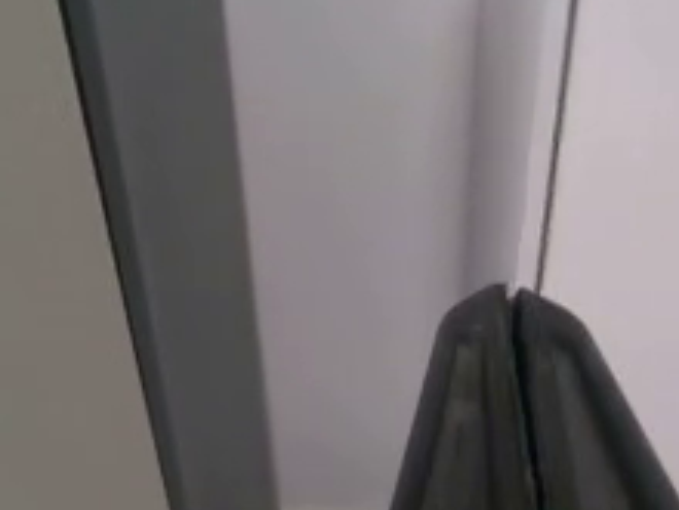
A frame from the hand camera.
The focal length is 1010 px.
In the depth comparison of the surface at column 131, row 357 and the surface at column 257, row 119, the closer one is the surface at column 131, row 357.
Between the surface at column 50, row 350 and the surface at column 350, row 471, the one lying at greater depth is the surface at column 350, row 471.
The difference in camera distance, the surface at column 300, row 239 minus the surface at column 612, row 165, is 35.3 centimeters.
